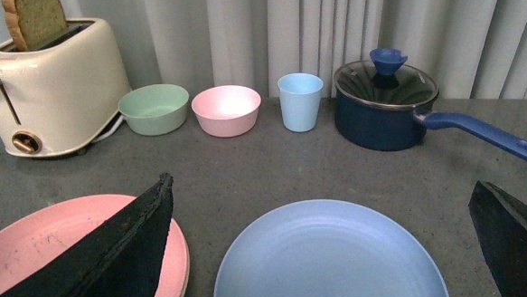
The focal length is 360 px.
Question: From which side should air be blown at the long handle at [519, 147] to move it away from the photo's middle, right or left?
A: left
B: right
Answer: A

Question: With columns numbered from the left edge, is the column shift that would bring the long handle to the centre negative or positive?
A: positive
B: negative
Answer: B

